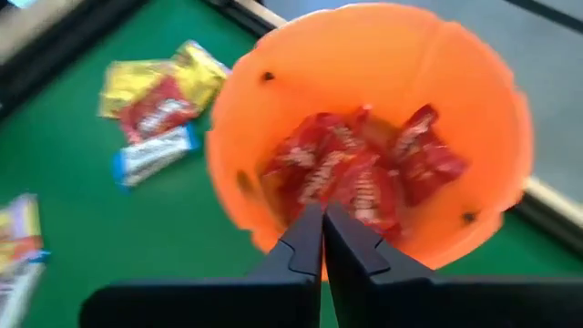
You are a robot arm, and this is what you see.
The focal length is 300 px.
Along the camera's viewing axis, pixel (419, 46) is 0.205m out.
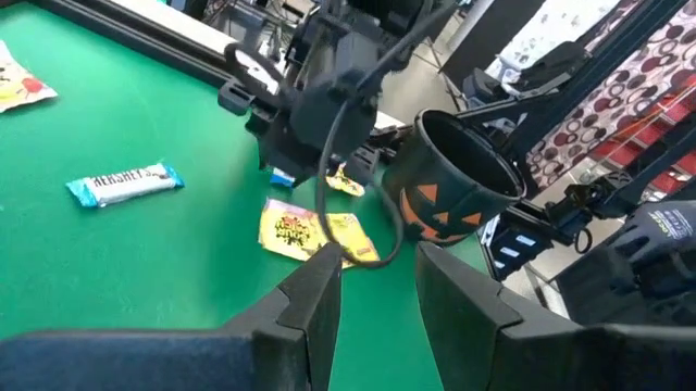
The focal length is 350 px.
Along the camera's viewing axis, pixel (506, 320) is 0.060m out.
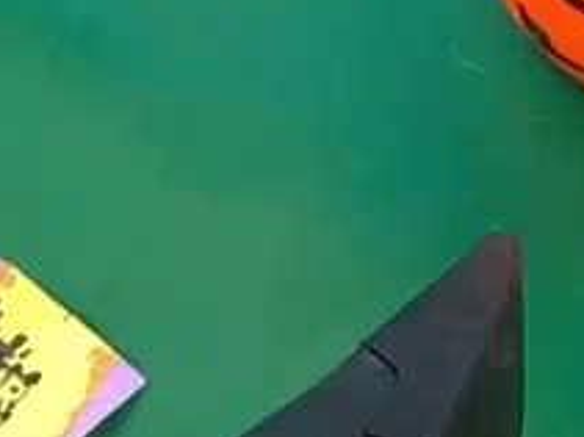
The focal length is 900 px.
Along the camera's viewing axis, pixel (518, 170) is 0.308m out.
